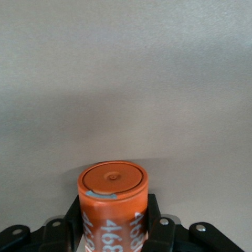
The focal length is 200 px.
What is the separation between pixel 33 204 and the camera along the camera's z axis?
0.153 metres

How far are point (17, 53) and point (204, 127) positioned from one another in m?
0.137

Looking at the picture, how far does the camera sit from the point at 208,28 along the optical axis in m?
0.134

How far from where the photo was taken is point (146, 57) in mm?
135

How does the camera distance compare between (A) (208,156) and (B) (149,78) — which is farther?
(A) (208,156)

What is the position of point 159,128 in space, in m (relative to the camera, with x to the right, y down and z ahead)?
(0.025, 0.002, 0.149)

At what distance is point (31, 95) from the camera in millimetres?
132

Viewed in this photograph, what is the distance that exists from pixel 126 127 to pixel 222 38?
0.089 metres

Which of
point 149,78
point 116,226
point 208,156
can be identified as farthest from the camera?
point 208,156

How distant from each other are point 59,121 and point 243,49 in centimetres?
13.7

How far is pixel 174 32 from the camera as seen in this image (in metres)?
0.133

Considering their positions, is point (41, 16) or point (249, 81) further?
point (249, 81)

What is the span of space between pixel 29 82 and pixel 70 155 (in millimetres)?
56

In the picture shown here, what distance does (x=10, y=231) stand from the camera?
0.105 meters

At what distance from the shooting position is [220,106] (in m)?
0.150

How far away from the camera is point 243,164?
0.166 m

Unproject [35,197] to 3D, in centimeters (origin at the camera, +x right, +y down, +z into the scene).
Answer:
(-6.7, 5.4, 15.2)
